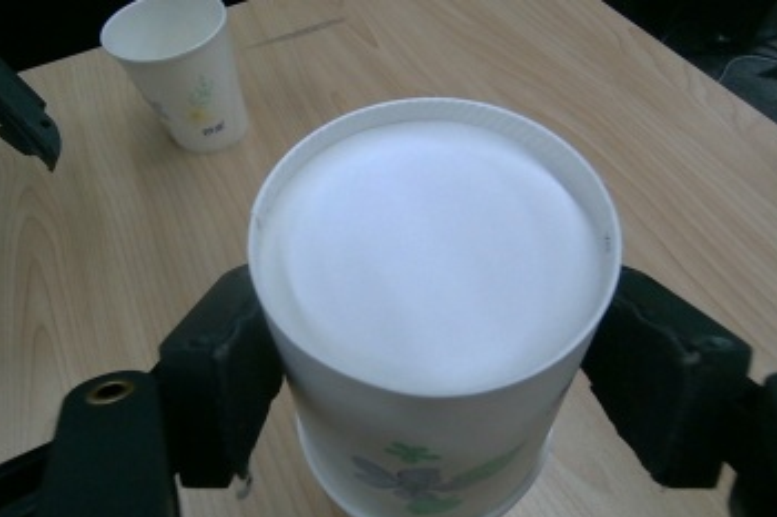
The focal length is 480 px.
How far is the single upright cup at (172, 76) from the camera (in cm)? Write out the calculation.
Actual span ~ 6.0 cm
Edges: (136, 84), (236, 64)
Span in the image = sqrt((236 - 136)**2 + (84 - 64)**2) = 102 px
Distance from the camera = focal length * actual span / span in the image = 480 * 6.0 / 102 = 28.2 cm
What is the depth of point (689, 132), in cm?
32.4
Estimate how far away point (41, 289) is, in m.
0.283
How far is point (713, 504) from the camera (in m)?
0.206
